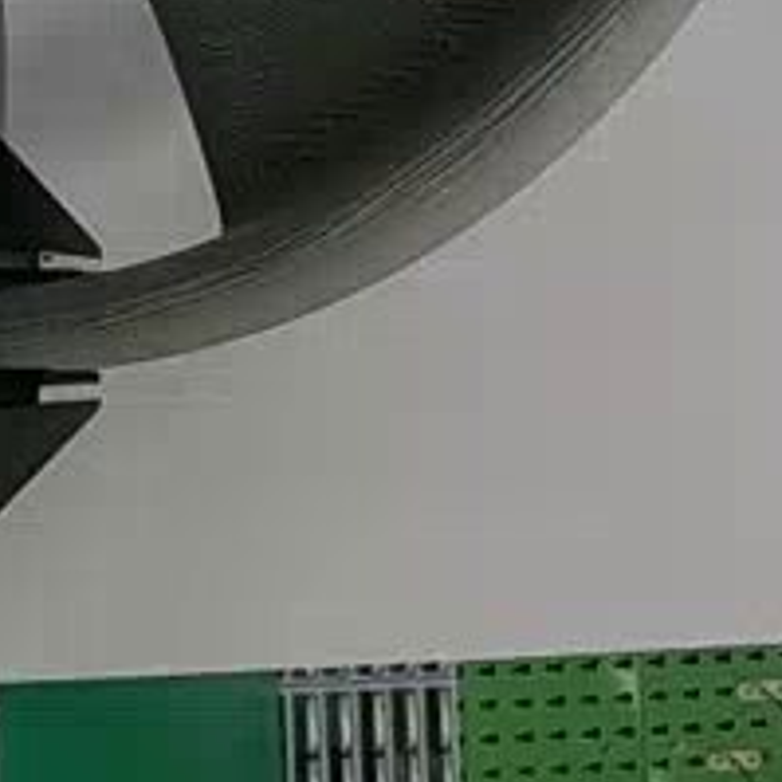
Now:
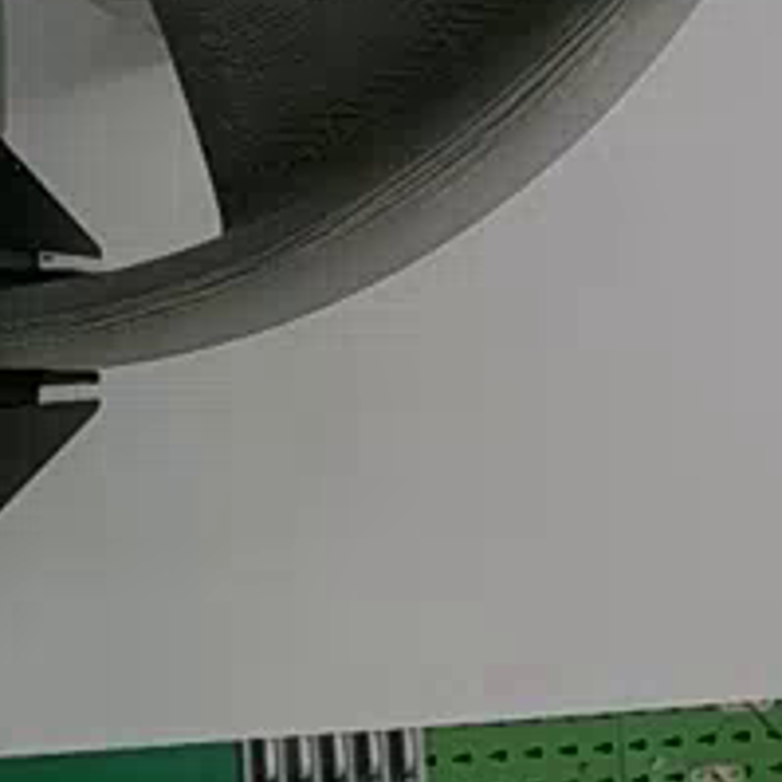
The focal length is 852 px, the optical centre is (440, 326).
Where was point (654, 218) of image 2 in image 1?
[764, 213]
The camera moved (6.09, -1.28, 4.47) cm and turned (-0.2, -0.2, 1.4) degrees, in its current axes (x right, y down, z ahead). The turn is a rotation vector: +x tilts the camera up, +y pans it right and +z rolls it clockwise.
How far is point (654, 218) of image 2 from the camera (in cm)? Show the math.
Same point in image 1: (764, 213)
Lens distortion: small
With the camera's turn undone = (764, 213) rotated by (0.2, 0.2, -1.4) degrees = (765, 202)
Shift in x = 765 − 654 = 111 px
Pixels from centre = 765 − 440 = 325 px
Depth = (focal length × move right − pixels from centre × move ahead) ÷ shift = (852 × 6.09 − 325 × 4.47) ÷ 111 = (5188.68 − 1452.75) ÷ 111 = 3735.93 ÷ 111 = 33.7 cm
